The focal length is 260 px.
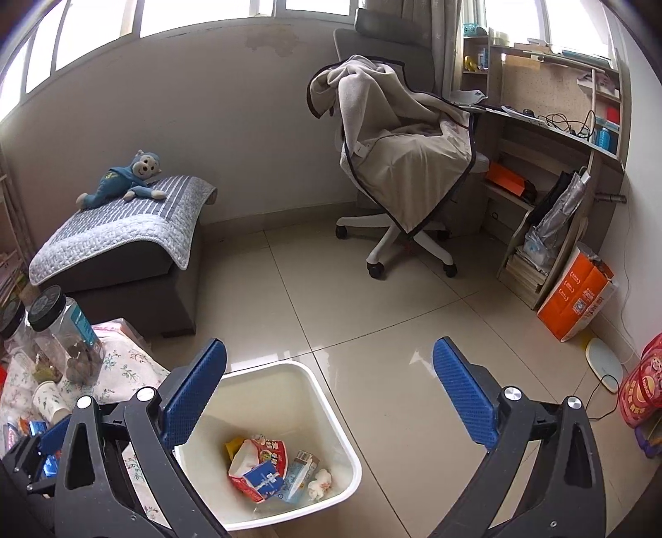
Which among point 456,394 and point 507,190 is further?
point 507,190

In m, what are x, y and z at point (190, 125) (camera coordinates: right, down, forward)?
(-0.593, -0.612, 0.828)

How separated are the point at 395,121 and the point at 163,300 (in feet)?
2.977

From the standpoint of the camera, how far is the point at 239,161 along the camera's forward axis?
40.05 inches

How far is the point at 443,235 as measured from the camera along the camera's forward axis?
1.227m

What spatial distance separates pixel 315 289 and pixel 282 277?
0.477 ft

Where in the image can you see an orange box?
[575,298]

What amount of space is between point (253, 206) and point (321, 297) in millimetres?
603

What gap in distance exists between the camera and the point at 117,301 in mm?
516

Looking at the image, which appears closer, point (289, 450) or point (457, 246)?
point (289, 450)

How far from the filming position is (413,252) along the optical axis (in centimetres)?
112.4

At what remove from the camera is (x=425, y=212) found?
70.1cm

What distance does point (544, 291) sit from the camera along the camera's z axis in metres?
0.758

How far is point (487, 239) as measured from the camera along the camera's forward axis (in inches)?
51.00

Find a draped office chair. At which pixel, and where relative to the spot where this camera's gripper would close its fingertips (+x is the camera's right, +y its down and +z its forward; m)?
(406,174), offset (0.208, -0.305, 0.529)

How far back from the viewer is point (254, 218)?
3.937 ft

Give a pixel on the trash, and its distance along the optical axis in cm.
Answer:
(265, 464), 33.9 cm

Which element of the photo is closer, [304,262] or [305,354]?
[305,354]

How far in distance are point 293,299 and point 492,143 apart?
122.8 centimetres

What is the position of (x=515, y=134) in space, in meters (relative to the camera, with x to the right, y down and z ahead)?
(0.966, -0.715, 0.935)
